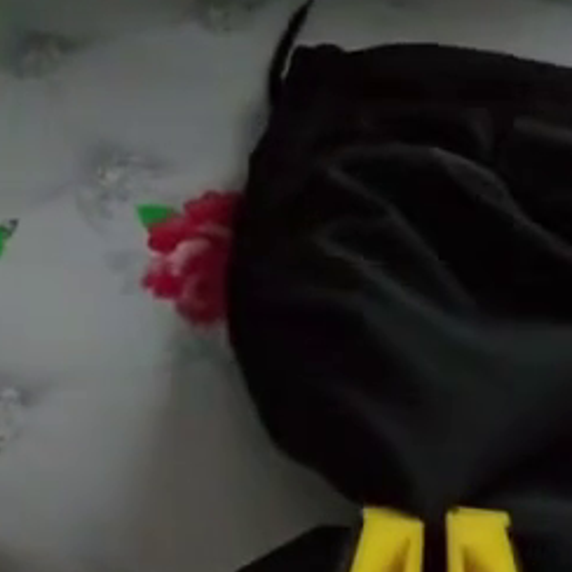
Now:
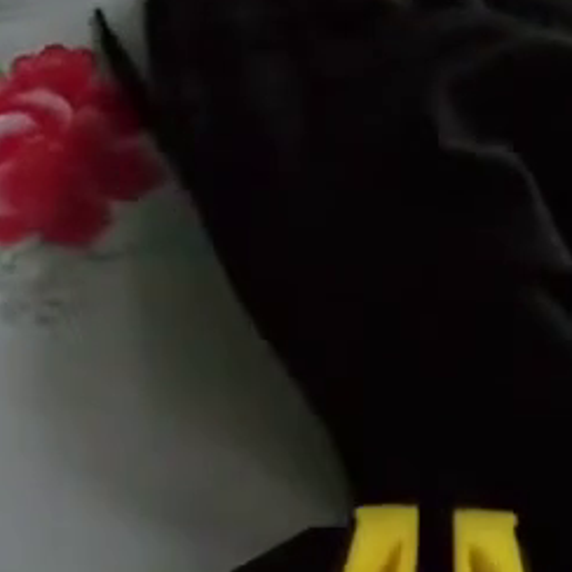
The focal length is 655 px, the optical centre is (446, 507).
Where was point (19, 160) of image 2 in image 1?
[204, 266]
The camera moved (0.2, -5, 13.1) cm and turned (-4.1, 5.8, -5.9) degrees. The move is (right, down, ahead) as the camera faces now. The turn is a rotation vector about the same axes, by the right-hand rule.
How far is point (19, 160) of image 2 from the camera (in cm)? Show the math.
Same point in image 1: (204, 266)
Lens distortion: too large to triangulate
Depth by eye ~ 19.9 cm
